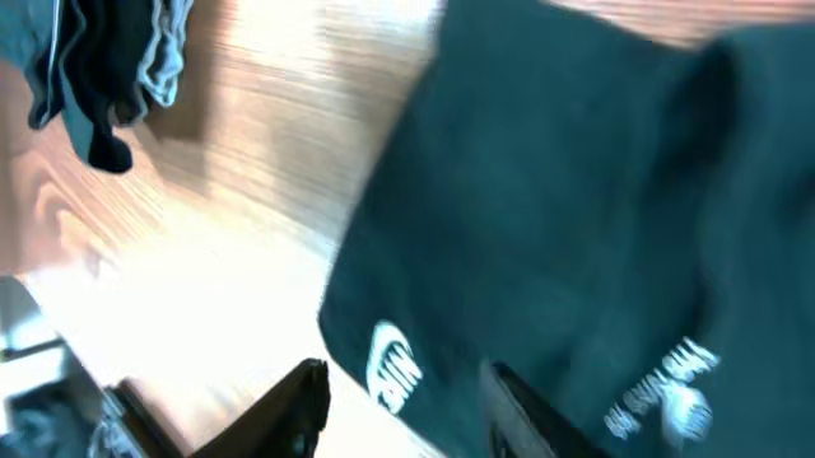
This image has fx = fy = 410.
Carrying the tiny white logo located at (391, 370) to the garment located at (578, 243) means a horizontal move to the right in the frame.
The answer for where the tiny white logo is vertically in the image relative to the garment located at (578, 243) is down.
